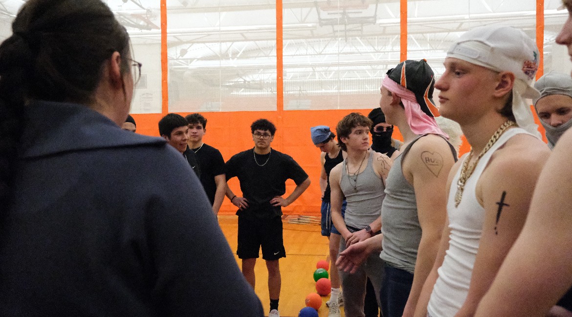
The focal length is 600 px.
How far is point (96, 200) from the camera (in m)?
1.334
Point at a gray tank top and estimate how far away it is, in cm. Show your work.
Pixel: (401, 218)
Opposite edges: (399, 267), (411, 141)
Apparent size = √((411 - 399)² + (267 - 141)²) = 127 px
True size ≈ 48.1 cm
Depth = focal length · true size / apparent size = 600 · 48.1 / 127 = 227.2 cm
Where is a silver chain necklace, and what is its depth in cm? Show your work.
Pixel: (354, 174)
Opposite edges: (353, 191), (366, 151)
Apparent size = √((366 - 353)² + (191 - 151)²) = 42 px
True size ≈ 21.7 cm
Depth = focal length · true size / apparent size = 600 · 21.7 / 42 = 310.0 cm
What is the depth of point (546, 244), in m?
1.263
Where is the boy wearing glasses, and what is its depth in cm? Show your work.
Pixel: (382, 134)
Opposite edges: (373, 109), (392, 159)
Apparent size = √((392 - 373)² + (159 - 109)²) = 53 px
True size ≈ 31.1 cm
Depth = focal length · true size / apparent size = 600 · 31.1 / 53 = 352.1 cm
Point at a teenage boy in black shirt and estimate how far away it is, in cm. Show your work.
Pixel: (208, 161)
Opposite edges: (194, 113), (218, 212)
Apparent size = √((218 - 194)² + (212 - 113)²) = 102 px
True size ≈ 68.5 cm
Depth = focal length · true size / apparent size = 600 · 68.5 / 102 = 402.9 cm
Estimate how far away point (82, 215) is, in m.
1.331
